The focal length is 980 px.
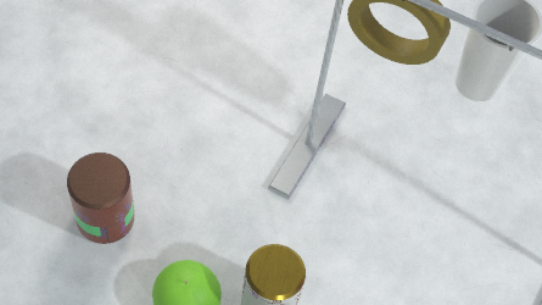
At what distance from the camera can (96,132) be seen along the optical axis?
1277 millimetres

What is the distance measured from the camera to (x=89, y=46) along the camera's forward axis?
133.9cm

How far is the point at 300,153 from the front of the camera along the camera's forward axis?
50.00 inches

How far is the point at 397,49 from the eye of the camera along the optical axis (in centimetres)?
104.3

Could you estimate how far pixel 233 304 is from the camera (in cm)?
118.0

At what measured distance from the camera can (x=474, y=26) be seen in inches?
37.05

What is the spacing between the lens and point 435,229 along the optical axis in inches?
49.07

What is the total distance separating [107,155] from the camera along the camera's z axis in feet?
3.735

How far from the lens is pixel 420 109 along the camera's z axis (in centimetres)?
132.8
